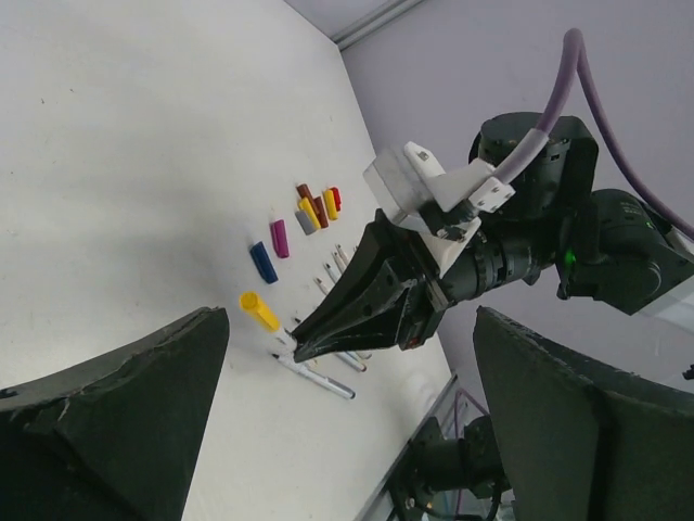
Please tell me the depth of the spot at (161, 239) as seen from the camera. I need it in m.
0.322 m.

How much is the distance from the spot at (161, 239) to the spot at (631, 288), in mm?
336 mm.

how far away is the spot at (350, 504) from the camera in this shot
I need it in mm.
418 mm.

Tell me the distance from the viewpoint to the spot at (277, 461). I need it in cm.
35.2 cm.

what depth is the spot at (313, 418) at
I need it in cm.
41.3 cm.

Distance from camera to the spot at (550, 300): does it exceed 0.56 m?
Yes.

